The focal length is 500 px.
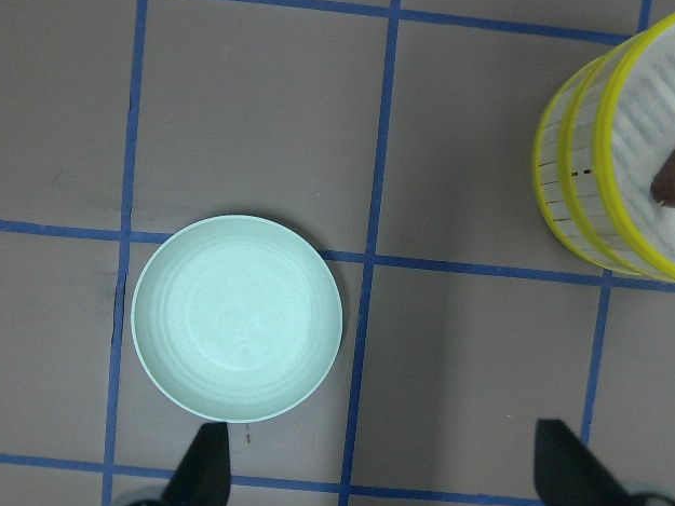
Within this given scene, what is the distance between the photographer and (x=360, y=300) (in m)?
0.51

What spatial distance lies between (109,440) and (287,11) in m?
0.47

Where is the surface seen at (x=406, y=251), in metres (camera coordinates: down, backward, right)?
(-0.001, -0.503, 0.070)

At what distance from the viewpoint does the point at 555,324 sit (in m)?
0.51

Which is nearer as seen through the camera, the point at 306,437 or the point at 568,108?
the point at 568,108

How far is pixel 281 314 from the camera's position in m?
0.50

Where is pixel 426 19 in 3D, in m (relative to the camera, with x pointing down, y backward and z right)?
(-0.229, -0.488, 0.087)

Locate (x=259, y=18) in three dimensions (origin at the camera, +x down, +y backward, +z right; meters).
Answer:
(-0.228, -0.486, -0.076)

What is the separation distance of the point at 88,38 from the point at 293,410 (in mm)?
421

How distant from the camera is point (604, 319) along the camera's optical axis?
510 mm

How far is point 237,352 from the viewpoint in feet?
1.65

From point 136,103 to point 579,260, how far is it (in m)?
0.47

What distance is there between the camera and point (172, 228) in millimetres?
498

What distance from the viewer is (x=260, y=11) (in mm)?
485

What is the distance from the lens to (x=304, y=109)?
49.2 centimetres

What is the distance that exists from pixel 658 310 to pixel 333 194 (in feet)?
1.16

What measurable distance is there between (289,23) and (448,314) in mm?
329

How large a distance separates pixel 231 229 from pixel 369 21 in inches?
9.63

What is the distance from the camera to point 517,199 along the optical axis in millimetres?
501

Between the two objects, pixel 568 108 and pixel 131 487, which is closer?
pixel 568 108
